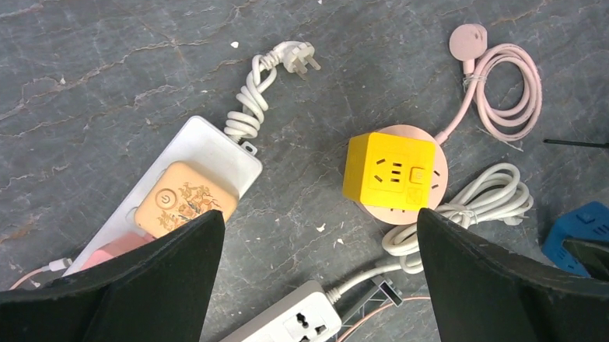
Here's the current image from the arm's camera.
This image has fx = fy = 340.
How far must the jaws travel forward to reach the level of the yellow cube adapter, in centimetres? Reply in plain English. The axial distance from the jaws to the yellow cube adapter is 10.1 cm.
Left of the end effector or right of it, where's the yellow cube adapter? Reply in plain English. In this image, the yellow cube adapter sits on the gripper's right.
